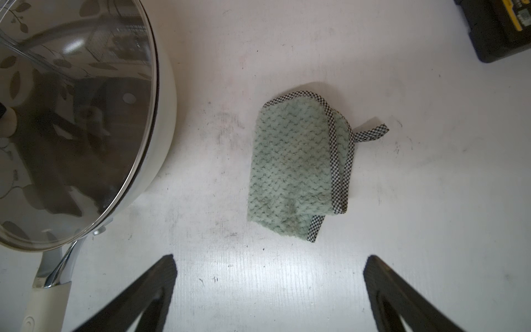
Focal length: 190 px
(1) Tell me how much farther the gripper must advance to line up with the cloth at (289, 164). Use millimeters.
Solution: 125 mm
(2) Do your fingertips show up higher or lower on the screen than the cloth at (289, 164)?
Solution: Lower
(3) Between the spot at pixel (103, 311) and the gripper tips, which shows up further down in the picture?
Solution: The spot at pixel (103, 311)
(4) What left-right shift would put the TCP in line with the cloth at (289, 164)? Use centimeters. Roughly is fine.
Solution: Right by 2 cm
